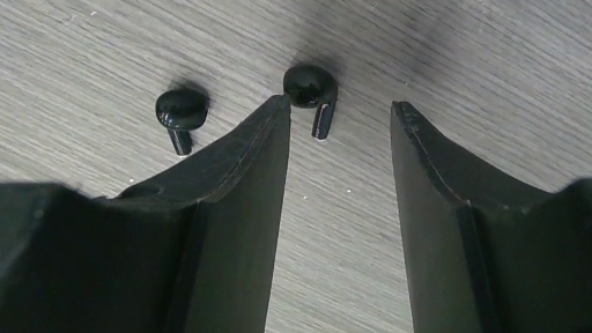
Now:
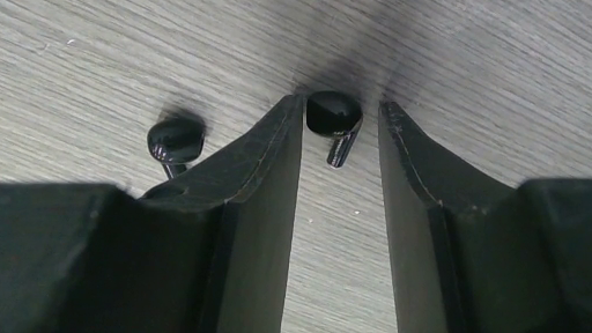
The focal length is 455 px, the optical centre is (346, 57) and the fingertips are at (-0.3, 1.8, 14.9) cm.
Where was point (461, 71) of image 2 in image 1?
[448, 53]
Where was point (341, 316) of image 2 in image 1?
[333, 297]
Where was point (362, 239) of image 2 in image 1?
[354, 219]
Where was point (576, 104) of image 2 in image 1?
[559, 90]
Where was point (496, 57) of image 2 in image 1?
[480, 40]
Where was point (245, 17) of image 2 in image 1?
out of view
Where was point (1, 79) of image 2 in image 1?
[31, 47]
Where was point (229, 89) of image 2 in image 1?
[232, 63]
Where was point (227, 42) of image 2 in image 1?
[231, 18]
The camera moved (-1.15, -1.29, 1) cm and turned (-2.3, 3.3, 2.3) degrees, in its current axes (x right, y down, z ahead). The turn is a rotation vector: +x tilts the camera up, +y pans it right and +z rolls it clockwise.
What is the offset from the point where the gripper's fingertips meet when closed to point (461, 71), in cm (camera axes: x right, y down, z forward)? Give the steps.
Same point in image 1: (448, 53)
Lens distortion: small
Corrected for the turn = (448, 53) rotated by (2.3, -3.3, -2.3) degrees = (420, 31)
Disparity in x = 420 - 461 = -41 px
Pixels from centre = 420 - 346 = 74 px
Depth = (focal length × move right - pixels from centre × move ahead) / disparity = (455 × (-1.15) - 74 × 1) / (-41) = (-523.25 - 74) / (-41) = -597.25 / (-41) = 14.6 cm
Right of the camera = (x - centre x) × depth / focal length = (461 - 346) × 14.6 / 455 = 3.7 cm
Down from the camera = (y - centre y) × depth / focal length = (71 - 57) × 14.6 / 455 = 0.4 cm
Offset = (right, down, depth) - fingertips = (3.7, 0.4, 14.6) - (-0.3, 1.8, 14.9) = (4.0, -1.4, -0.3) cm
Between the fingers? maybe
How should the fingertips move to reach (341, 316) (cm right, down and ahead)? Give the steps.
Same point in image 1: (333, 297)
Lens distortion: small
Corrected for the turn = (333, 297) rotated by (2.3, -3.3, -2.3) degrees = (316, 276)
Disparity in y = 276 - 316 = -40 px
Pixels from centre = 276 - 57 = 219 px
Depth = (focal length × move down - pixels from centre × move ahead) / disparity = (455 × (-1.29) - 219 × 1) / (-40) = (-586.95 - 219) / (-40) = -805.95 / (-40) = 20.1 cm
Right of the camera ≈ -0.2 cm
Down from the camera ≈ 11.6 cm
Offset = (right, down, depth) - fingertips = (-0.2, 11.6, 20.1) - (-0.3, 1.8, 14.9) = (0.1, 9.8, 5.2) cm
Between the fingers? no
